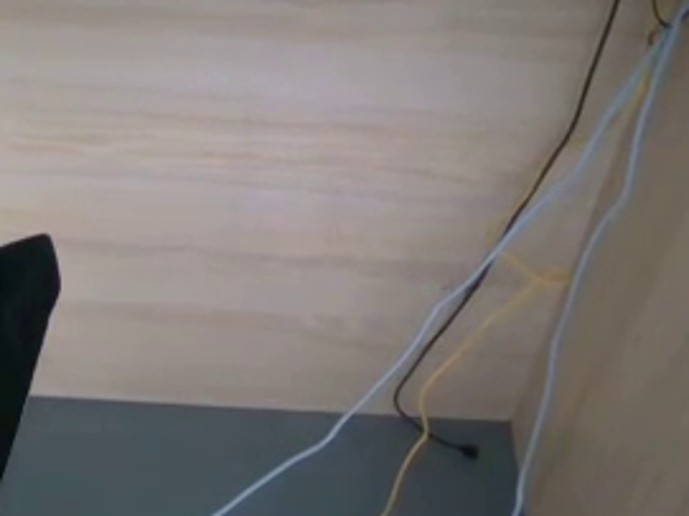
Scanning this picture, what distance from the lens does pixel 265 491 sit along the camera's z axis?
1.253 meters

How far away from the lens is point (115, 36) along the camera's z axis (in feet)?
2.955

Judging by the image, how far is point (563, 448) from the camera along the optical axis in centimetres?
112.4

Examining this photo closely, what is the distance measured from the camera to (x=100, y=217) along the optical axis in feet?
3.511

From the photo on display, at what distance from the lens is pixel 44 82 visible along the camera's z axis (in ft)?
3.073

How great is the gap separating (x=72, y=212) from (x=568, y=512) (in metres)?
0.741

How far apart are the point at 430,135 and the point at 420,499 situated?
1.876 ft

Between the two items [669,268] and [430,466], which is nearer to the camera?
[669,268]

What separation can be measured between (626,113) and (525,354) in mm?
437

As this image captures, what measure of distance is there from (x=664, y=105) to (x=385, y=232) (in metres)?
0.364

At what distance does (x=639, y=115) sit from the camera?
0.929 meters

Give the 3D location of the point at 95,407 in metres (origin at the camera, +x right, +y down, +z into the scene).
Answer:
(-0.392, 0.240, 1.329)

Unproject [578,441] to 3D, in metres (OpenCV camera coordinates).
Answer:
(0.300, 0.235, 1.074)

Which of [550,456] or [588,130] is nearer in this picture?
[588,130]

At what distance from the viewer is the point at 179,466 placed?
1275mm

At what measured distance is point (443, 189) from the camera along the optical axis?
1.043m

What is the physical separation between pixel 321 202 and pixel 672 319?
431 millimetres

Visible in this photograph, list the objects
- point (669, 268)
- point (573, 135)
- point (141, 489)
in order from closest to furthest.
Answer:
1. point (669, 268)
2. point (573, 135)
3. point (141, 489)

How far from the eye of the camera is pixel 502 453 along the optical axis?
51.88 inches

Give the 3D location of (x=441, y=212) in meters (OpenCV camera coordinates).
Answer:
(0.123, -0.055, 1.065)

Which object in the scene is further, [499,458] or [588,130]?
[499,458]

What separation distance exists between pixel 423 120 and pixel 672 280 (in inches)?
12.67

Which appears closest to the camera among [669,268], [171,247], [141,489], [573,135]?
[669,268]
